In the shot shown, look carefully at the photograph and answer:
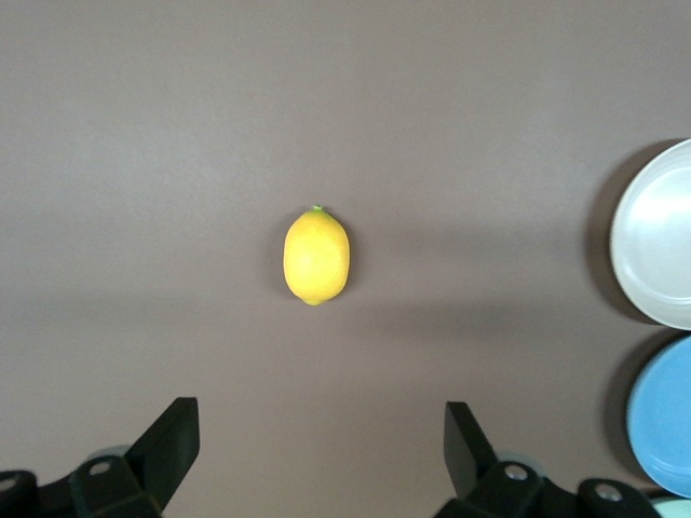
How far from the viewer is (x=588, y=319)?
0.451 meters

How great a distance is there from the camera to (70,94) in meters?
0.399

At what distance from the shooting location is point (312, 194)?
42.2cm

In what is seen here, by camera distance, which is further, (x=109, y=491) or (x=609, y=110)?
(x=609, y=110)

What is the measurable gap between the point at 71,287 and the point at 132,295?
0.062 m

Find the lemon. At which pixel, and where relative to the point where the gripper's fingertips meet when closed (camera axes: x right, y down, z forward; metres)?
(316,257), offset (-0.018, -0.068, 0.206)

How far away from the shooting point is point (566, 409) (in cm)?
46.6

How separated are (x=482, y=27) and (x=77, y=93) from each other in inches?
15.62

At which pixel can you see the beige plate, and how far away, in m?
[654, 234], 0.429 m

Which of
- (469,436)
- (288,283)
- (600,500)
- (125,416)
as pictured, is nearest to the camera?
(600,500)

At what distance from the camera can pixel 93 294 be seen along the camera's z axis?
0.428 m

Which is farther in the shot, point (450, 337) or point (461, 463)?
point (450, 337)

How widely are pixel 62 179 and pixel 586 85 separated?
1.741ft

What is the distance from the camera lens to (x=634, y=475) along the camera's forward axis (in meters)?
0.481

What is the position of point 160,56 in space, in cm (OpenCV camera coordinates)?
(-18.1, -19.8, 39.7)

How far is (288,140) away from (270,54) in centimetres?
8.3

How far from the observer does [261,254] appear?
1.406ft

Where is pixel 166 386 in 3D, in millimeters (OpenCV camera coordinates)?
(-195, 132, 446)

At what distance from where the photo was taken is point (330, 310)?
44.0cm
